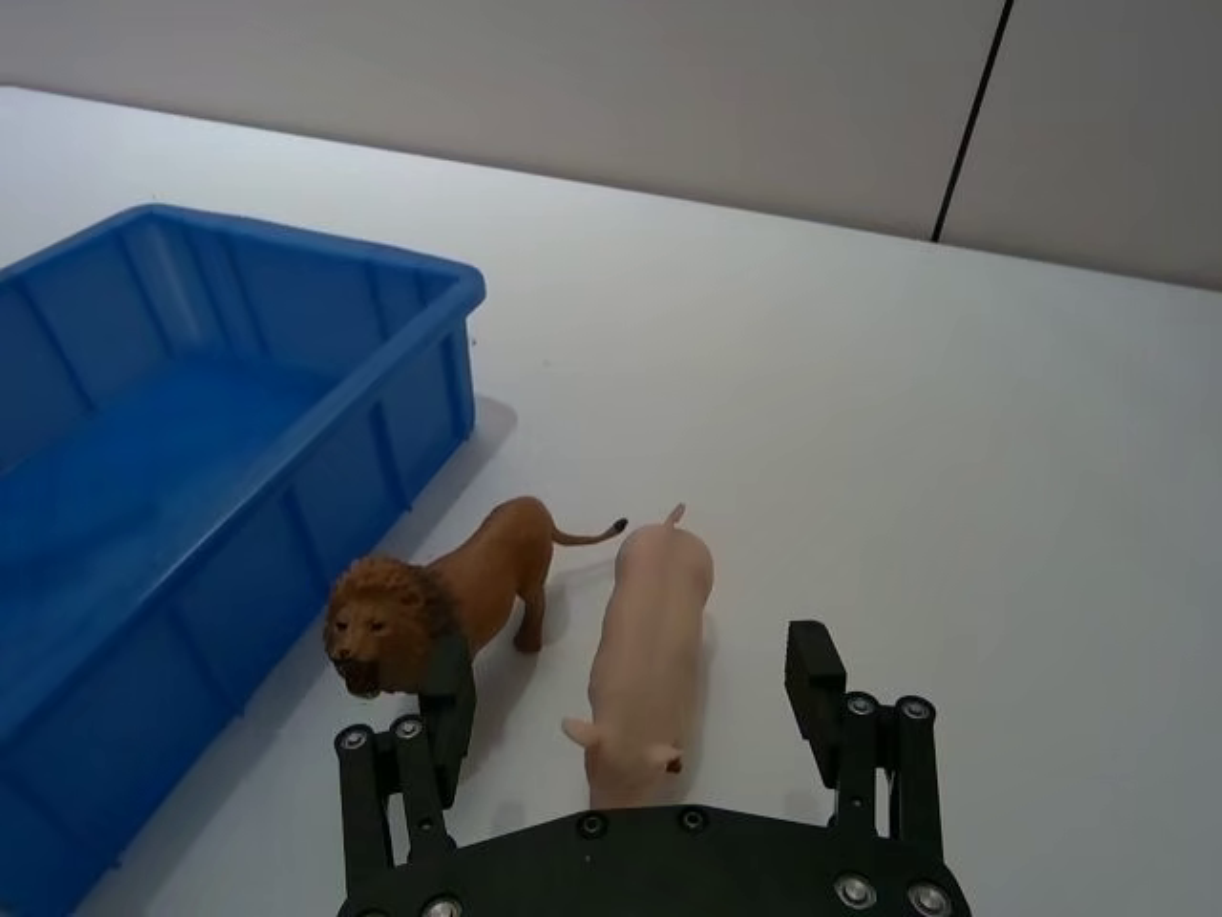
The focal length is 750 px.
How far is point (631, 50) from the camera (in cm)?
48.3
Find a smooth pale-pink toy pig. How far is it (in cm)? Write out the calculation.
Pixel: (646, 663)
Endpoints: (600, 647), (698, 671)
Size in pixels = √((698 − 600)² + (671 − 647)²) = 101 px
Actual size ≈ 2.8 cm
Depth = focal length × actual size ÷ size in pixels = 750 × 2.8 ÷ 101 = 20.8 cm
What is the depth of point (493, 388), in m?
0.358
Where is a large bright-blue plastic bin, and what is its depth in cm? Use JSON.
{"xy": [235, 392], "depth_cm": 34.5}
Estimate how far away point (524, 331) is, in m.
0.396
